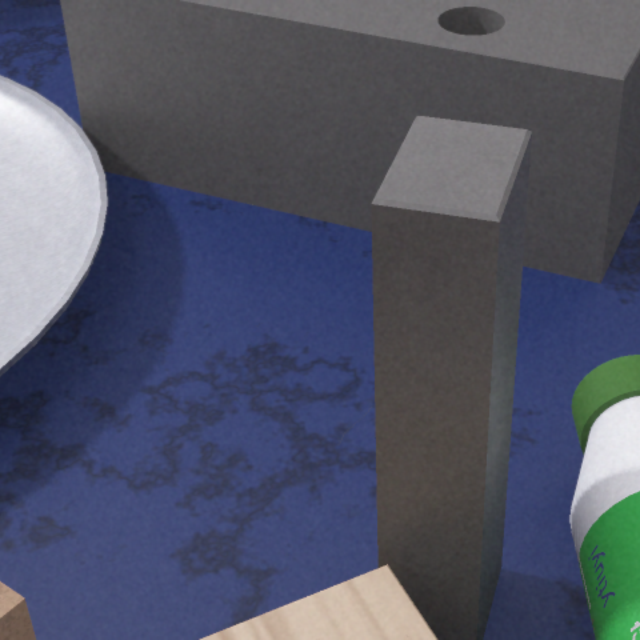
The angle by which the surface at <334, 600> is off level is 0°.
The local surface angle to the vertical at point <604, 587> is 22°.
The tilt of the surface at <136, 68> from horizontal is 90°.
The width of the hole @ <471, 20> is 0.8 inches.
